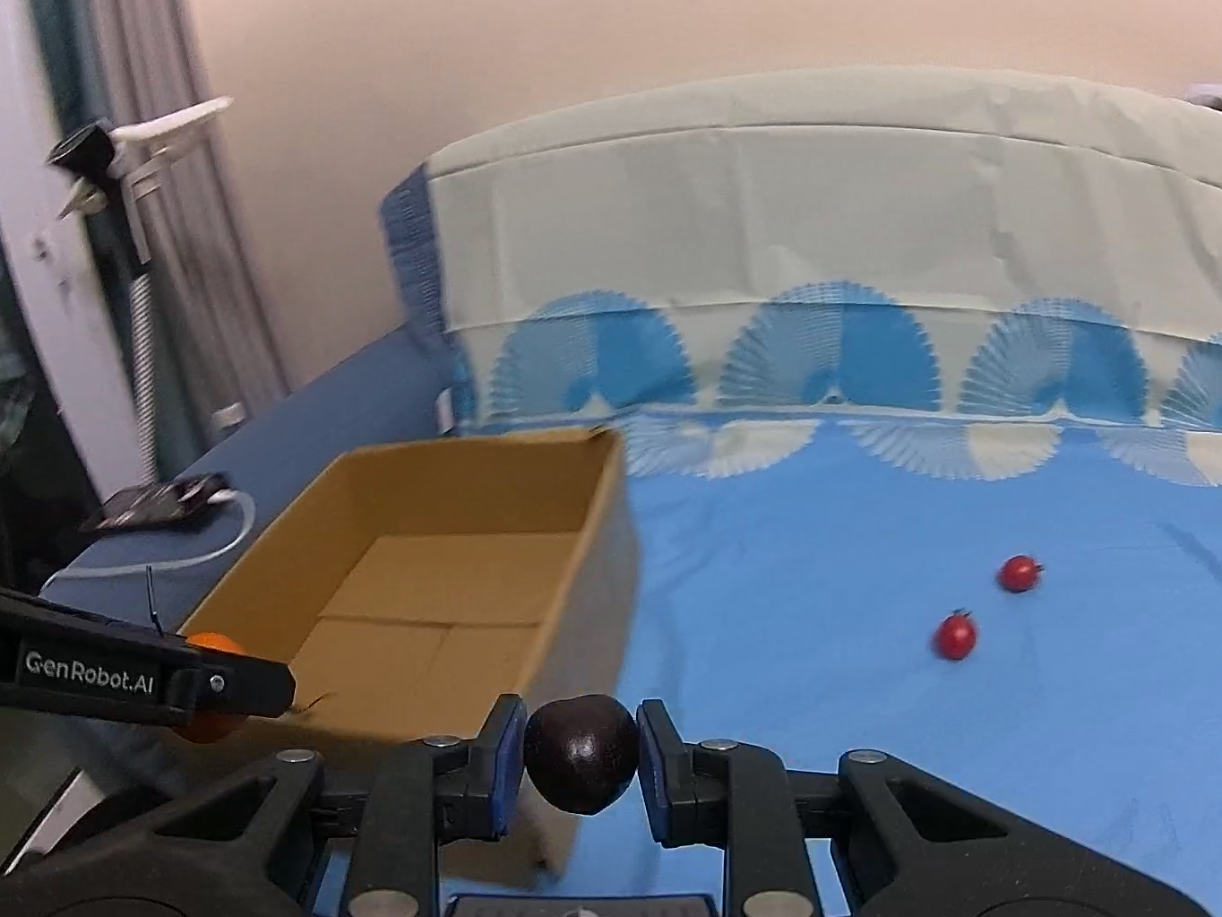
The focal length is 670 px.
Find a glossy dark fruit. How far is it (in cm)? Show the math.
Position in the image: (580, 747)
Edge pixels: (581, 696), (581, 813)
Apparent size = 813 − 696 = 117 px
Physical size ≈ 2.3 cm
Depth = focal length × physical size / apparent size = 670 × 2.3 / 117 = 13.2 cm
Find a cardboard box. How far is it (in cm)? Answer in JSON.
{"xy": [426, 581], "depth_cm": 60.7}
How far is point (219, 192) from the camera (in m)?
0.973
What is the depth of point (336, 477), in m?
0.620
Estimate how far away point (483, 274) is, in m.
0.815
